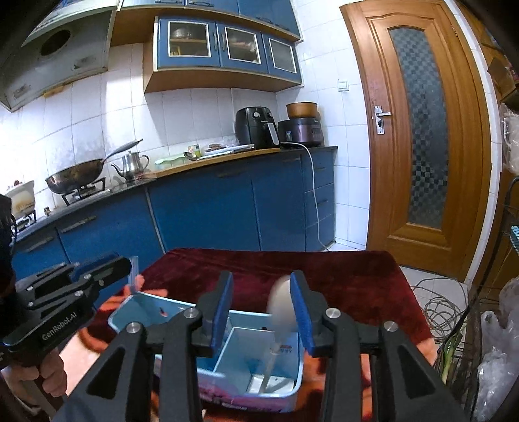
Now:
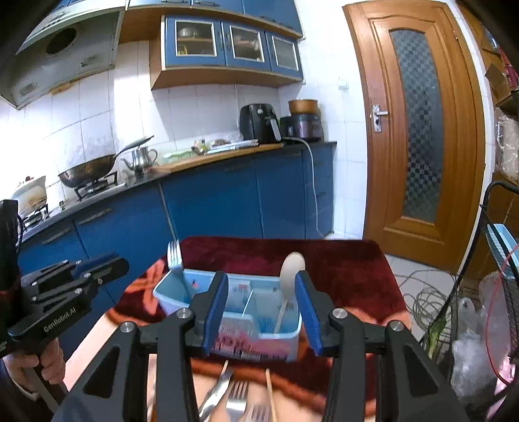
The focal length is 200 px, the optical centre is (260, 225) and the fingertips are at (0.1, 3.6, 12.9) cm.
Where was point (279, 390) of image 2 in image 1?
out of view
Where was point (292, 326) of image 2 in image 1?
[290, 370]
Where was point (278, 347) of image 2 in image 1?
[269, 403]
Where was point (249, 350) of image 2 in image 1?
[231, 402]
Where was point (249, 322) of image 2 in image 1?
[226, 380]
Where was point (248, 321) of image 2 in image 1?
[224, 379]
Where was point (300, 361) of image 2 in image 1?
[299, 410]
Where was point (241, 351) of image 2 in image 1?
[221, 401]
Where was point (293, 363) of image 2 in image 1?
[289, 412]
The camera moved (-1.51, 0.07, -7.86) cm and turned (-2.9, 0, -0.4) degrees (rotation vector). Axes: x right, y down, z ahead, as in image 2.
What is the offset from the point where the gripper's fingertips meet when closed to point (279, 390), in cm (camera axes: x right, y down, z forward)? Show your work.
Match in image 1: out of view, so can't triangulate
Estimated depth ≈ 18.5 cm
Right of the camera ≈ 2.4 cm
Down from the camera ≈ 20.6 cm
From the fingertips = (right, down, depth) - fingertips = (2.4, 20.6, 18.5) - (0.1, 3.6, 12.9) = (2.3, 17.0, 5.6) cm
Between the fingers? no
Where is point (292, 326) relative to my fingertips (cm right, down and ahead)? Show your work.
Match in image 1: (290, 370)
Lens distortion: too large to triangulate
Estimated depth ≈ 25.6 cm
Right of the camera ≈ 4.7 cm
Down from the camera ≈ 14.4 cm
From the fingertips = (right, down, depth) - fingertips = (4.7, 14.4, 25.6) - (0.1, 3.6, 12.9) = (4.6, 10.8, 12.7) cm
Between the fingers? no
